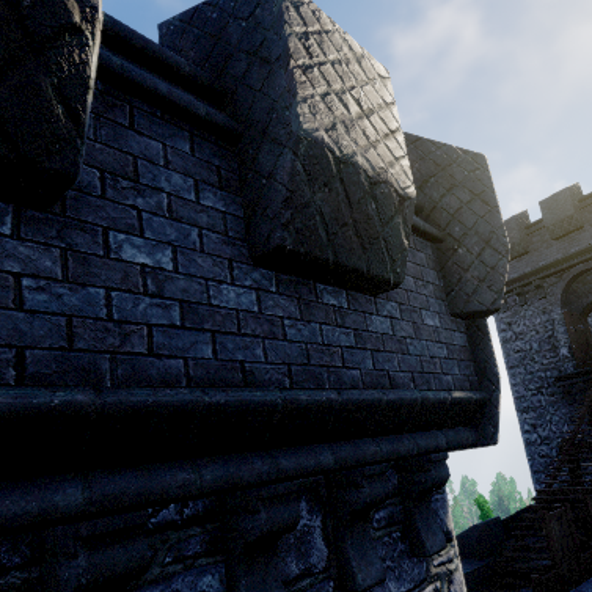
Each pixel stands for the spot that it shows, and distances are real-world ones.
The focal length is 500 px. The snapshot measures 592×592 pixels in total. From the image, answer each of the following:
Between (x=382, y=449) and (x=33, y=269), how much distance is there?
8.37 feet

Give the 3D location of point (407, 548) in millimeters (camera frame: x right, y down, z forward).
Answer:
(962, 2183, 4108)

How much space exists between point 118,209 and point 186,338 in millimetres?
693

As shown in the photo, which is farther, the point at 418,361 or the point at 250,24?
the point at 418,361

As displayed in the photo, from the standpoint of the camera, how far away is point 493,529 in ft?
46.6

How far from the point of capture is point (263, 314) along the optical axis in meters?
3.01

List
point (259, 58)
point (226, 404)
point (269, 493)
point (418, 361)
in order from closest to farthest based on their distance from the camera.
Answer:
point (226, 404) → point (269, 493) → point (259, 58) → point (418, 361)

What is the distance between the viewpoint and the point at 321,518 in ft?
11.4

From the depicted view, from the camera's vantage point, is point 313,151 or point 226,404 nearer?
point 226,404

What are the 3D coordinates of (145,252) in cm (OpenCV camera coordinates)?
(-74, -21, 254)

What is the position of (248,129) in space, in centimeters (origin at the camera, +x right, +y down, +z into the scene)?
(-29, -102, 325)

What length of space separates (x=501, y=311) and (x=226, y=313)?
23.8 m

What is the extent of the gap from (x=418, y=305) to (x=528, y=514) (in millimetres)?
12775

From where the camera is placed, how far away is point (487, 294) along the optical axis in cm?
510

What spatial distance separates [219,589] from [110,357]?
153 cm

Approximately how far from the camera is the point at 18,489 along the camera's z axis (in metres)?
1.86

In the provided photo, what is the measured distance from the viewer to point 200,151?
10.1 feet

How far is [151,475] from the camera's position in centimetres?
224

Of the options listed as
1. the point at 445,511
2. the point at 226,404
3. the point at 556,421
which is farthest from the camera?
the point at 556,421

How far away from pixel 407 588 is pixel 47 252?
3714 millimetres

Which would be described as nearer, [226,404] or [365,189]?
[226,404]

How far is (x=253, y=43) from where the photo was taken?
3337mm

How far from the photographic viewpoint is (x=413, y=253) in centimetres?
482
